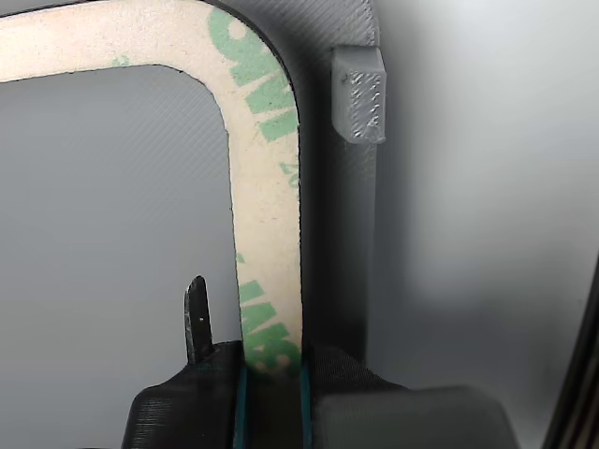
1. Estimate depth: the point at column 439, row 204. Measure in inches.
7.3 inches
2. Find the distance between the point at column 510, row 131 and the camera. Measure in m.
0.173 metres
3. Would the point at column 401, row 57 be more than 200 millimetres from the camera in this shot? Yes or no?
no
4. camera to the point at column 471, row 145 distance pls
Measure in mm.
176 millimetres
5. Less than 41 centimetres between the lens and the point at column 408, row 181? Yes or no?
yes
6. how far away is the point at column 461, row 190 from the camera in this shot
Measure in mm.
183 millimetres
